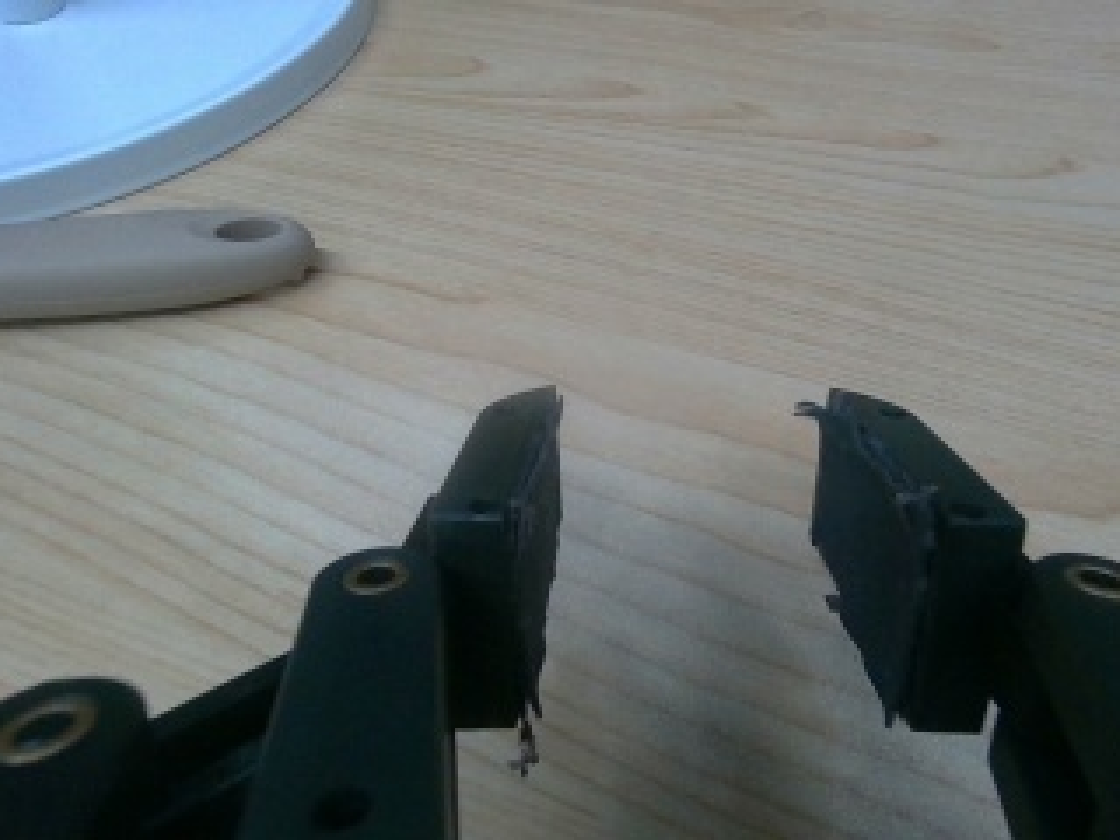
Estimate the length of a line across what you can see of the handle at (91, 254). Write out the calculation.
Physical size: about 2.1 cm
Endpoints: (89, 220), (97, 314)
Apparent size = sqrt((97 - 89)^2 + (314 - 220)^2) = 94 px
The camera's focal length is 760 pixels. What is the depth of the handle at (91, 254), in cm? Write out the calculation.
Depth = focal length * physical size / apparent size = 760 * 2.1 / 94 = 17.0 cm
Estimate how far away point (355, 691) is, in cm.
5.6
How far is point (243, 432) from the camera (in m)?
0.148
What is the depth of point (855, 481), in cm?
8.7
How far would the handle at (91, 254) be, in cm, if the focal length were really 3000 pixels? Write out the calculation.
Depth = focal length * physical size / apparent size = 3000 * 2.1 / 94 = 67.0 cm
